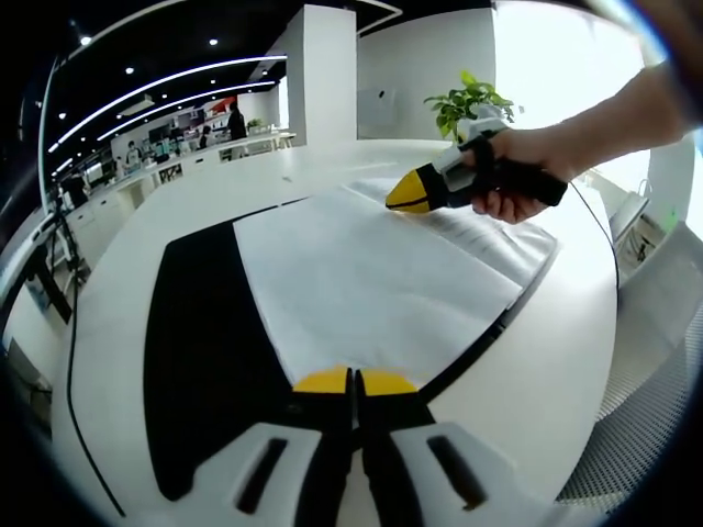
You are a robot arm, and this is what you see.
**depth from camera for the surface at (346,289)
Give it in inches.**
6.9 in

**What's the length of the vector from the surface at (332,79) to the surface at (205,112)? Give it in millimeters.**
3117 mm

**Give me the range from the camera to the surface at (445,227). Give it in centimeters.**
24.3 cm

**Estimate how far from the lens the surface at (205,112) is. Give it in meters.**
3.261 m

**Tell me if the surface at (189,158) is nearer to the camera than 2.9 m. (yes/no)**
yes

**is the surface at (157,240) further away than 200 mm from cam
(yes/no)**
yes

